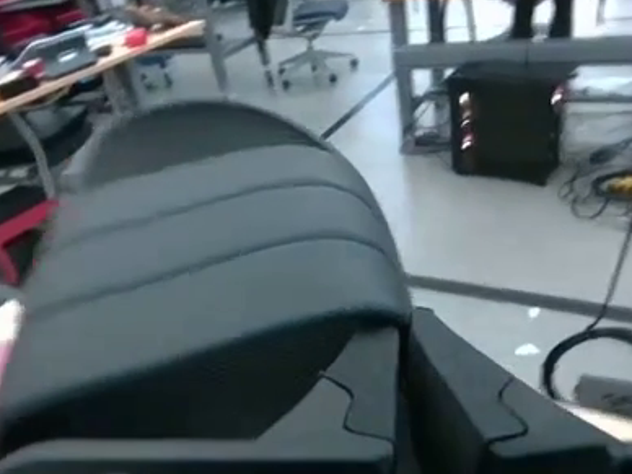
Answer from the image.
- From the camera, how far is point <456, 272>? Reply in plain English.
- The distance from the camera to point <456, 272> is 1.95 m.
- How much farther than point <316, 419> is point <393, 111> from the camera? Reply in plain English.
- In this image, point <393, 111> is behind point <316, 419> by roughly 3.28 m.
- hey which is further back, point <624, 390> or point <367, 57>
Reply in plain English.
- Measured from the camera, the farther of point <624, 390> and point <367, 57> is point <367, 57>.
- For point <386, 80> and point <326, 339>, whose distance to the camera is larger? Reply in plain English.
- Checking point <386, 80> against point <326, 339>, the farther from the camera turns out to be point <386, 80>.
- Between point <456, 272> and point <386, 80>, what's the distance? Reply in plain English.
- A string stretched from point <456, 272> to point <386, 80> would measure 2.24 m.
- Estimate the real-world distance between point <326, 339> and point <367, 57>. Reply in plain English.
- The vector from point <326, 339> to point <367, 57> has a length of 4.43 m.
- I want to know how far point <316, 419> is from point <624, 390>. Reply in plain English.
- The straight-line distance between point <316, 419> and point <624, 390> is 0.86 m.
